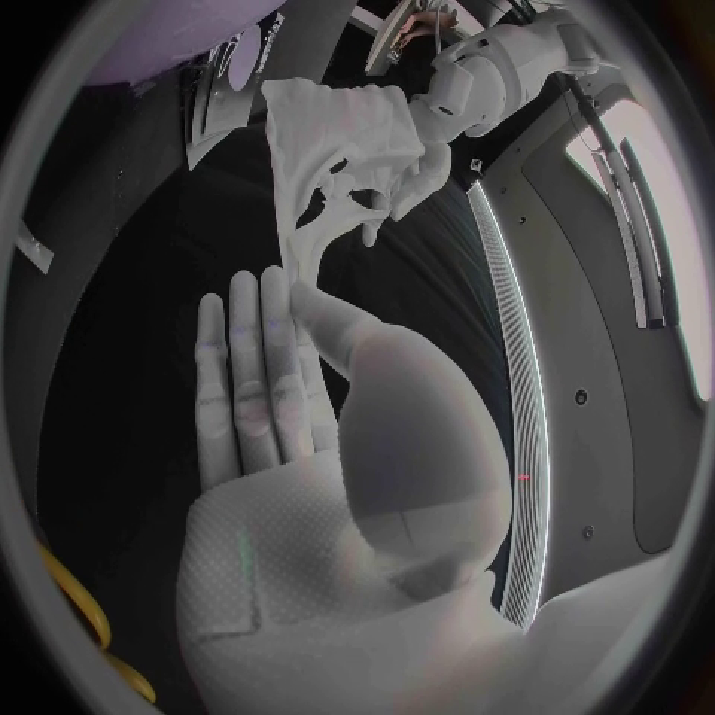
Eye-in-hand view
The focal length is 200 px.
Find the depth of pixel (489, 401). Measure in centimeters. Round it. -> It's roughly 97 cm from the lens.
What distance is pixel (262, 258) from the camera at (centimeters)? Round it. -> I'd say 51 cm.
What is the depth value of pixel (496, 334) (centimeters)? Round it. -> Roughly 125 cm from the viewpoint.
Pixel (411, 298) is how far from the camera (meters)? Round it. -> About 0.80 m.
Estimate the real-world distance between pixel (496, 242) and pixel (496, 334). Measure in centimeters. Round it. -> 88 cm
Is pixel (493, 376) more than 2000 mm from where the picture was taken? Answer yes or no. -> No.
